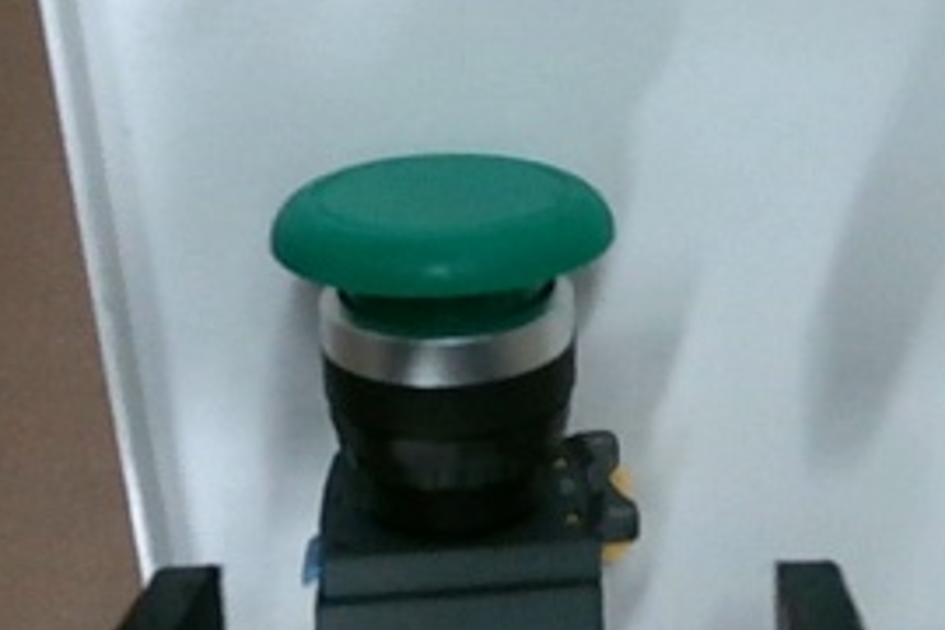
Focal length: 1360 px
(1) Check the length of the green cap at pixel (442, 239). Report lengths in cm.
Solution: 4.8 centimetres.
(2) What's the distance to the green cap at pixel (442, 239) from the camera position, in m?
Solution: 0.184 metres.
